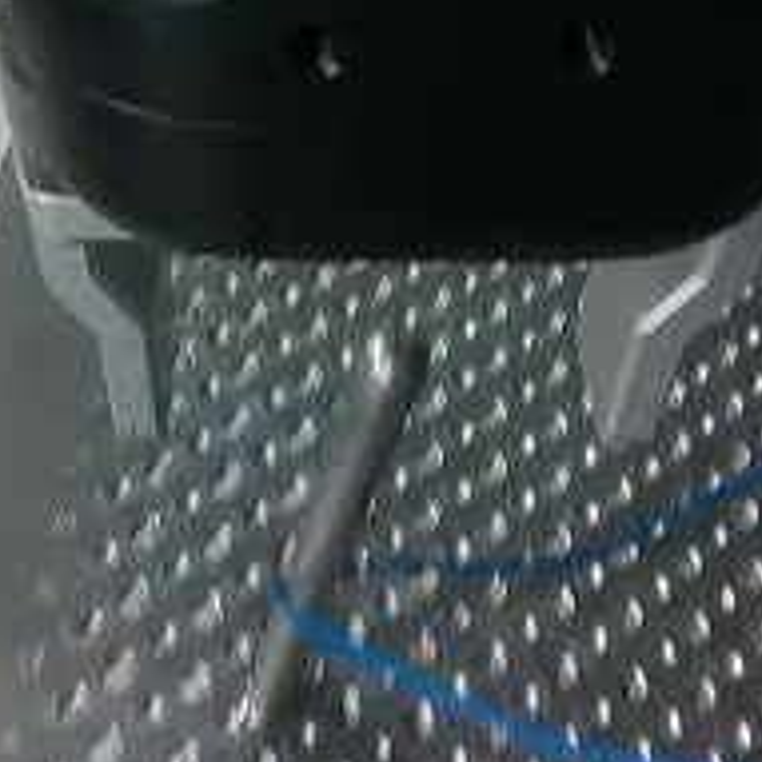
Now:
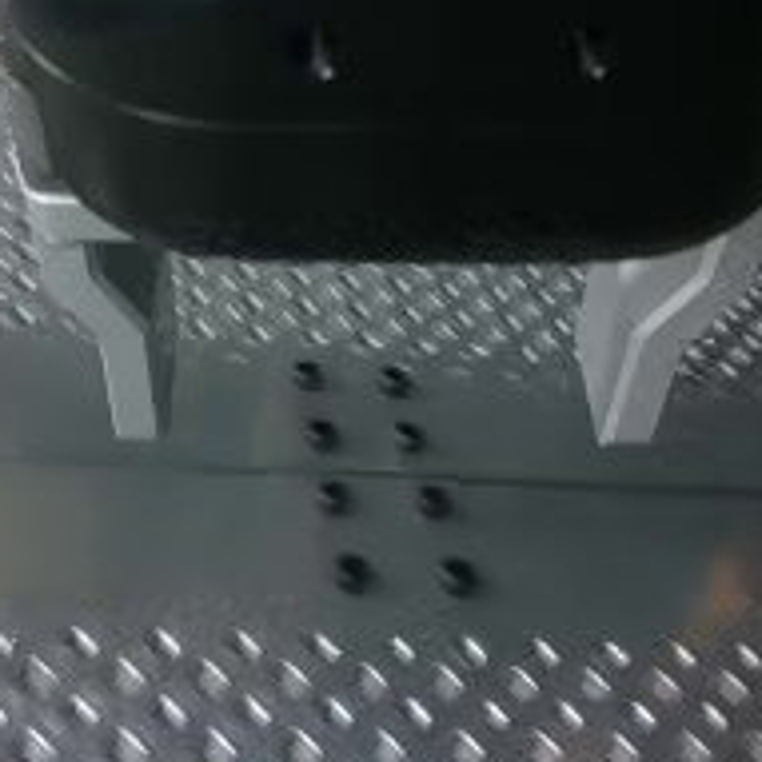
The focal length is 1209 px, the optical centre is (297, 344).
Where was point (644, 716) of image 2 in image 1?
out of view
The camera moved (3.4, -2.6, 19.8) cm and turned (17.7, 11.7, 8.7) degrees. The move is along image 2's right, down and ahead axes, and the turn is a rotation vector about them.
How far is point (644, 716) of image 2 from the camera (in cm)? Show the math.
Same point in image 1: out of view, so can't triangulate
Depth by eye ≈ 30.8 cm
